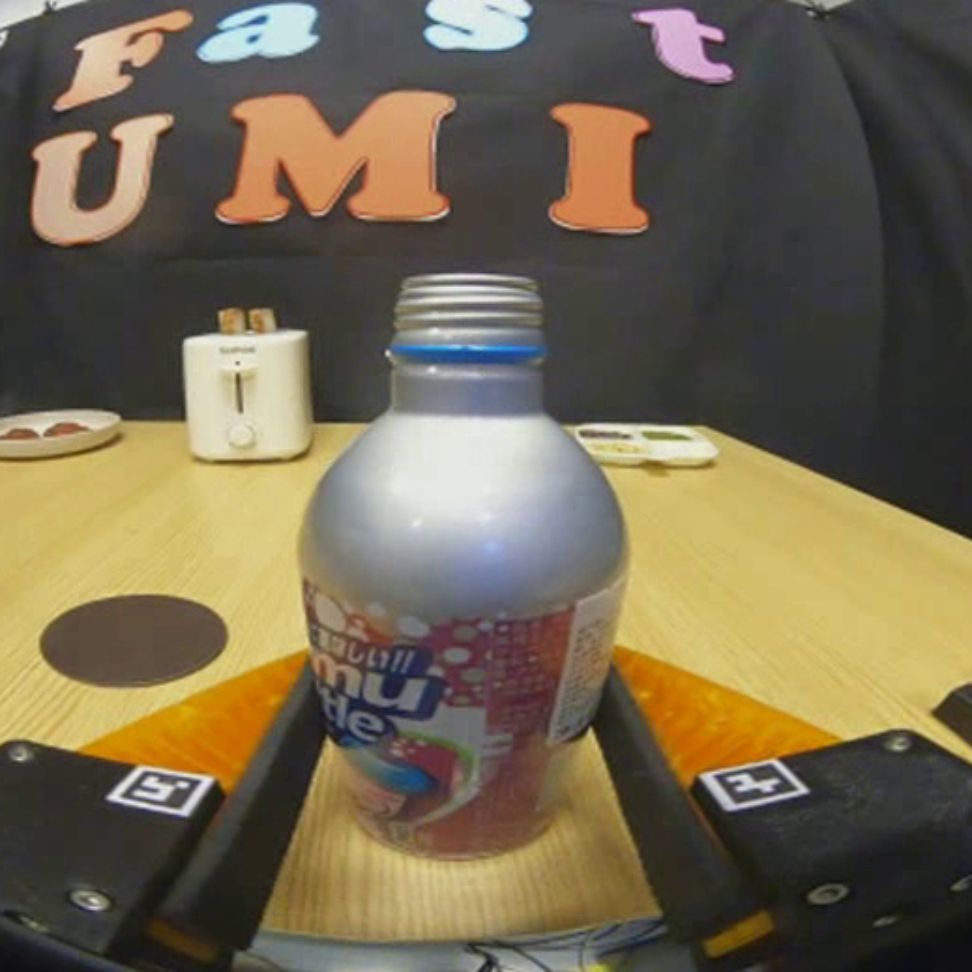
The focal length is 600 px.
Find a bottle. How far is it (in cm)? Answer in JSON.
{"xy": [461, 536], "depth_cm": 10.1}
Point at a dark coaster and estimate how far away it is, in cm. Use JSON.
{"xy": [135, 639], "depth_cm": 28.3}
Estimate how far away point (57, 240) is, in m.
0.919
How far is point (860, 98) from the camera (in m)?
0.819
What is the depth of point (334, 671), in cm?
11.5
